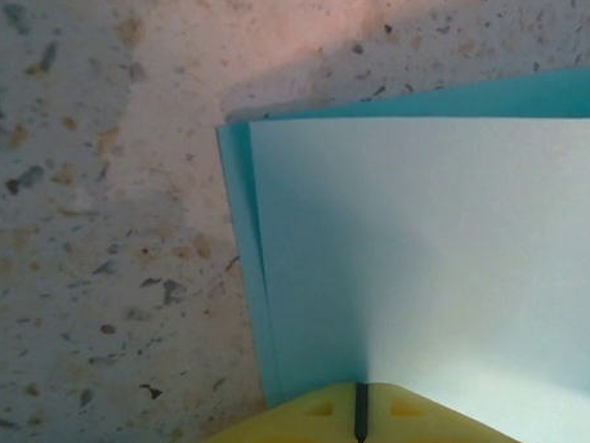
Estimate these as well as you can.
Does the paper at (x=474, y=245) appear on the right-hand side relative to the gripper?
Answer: yep
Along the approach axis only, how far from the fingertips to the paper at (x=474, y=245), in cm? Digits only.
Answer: 0.8
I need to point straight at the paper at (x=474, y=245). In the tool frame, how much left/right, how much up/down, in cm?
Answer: right: 1.9, then up: 3.1
